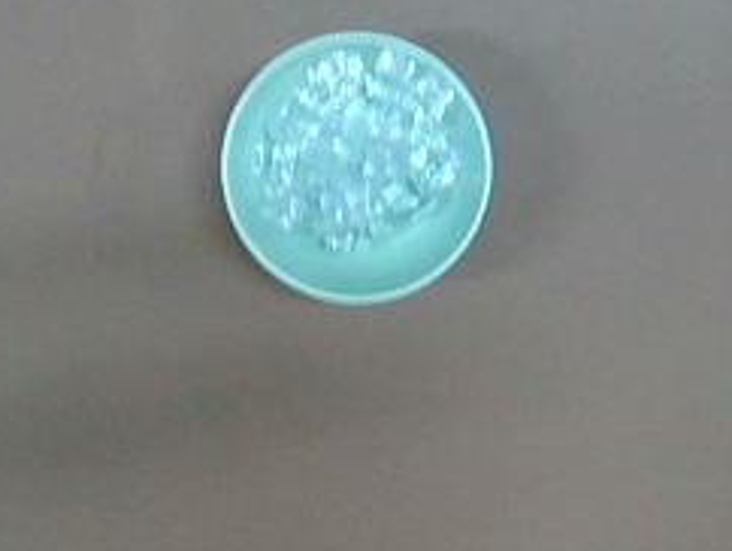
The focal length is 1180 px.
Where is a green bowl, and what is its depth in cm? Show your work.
Pixel: (358, 171)
Endpoints: (219, 169), (494, 169)
Apparent span = 494 - 219 = 275 px
True span ≈ 13.8 cm
Distance from the camera = focal length · true span / apparent span = 1180 · 13.8 / 275 = 59.2 cm
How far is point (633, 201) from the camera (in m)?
0.631
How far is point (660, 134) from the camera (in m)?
0.626
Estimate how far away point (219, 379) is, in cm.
64.7
